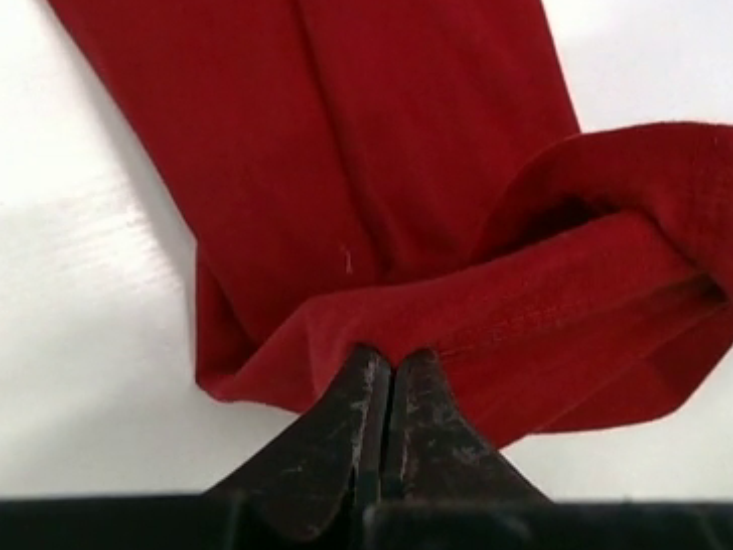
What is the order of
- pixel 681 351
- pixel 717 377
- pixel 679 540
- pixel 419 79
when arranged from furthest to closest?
1. pixel 717 377
2. pixel 419 79
3. pixel 681 351
4. pixel 679 540

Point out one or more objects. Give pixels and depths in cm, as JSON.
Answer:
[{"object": "cloth", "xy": [389, 81], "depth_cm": 30.5}]

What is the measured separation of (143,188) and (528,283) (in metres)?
0.17

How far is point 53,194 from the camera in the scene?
26.5cm

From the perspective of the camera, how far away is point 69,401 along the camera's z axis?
0.26 meters

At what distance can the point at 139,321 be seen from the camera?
0.27 meters

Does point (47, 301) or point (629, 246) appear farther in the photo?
point (47, 301)

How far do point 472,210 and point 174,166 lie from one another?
117 mm

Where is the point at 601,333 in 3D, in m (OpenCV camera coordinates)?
(0.051, 0.013, 0.168)

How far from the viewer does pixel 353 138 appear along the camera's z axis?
0.974 feet

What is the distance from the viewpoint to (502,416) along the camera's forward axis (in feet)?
0.53

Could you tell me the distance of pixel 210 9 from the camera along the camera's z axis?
282 mm

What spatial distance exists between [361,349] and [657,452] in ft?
0.92

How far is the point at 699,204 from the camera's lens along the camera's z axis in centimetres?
16.1

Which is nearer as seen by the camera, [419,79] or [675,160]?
[675,160]

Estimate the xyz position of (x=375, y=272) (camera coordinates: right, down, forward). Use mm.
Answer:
(4, -1, 299)

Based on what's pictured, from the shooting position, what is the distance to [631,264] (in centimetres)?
15.9

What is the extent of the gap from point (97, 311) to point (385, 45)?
14.4cm
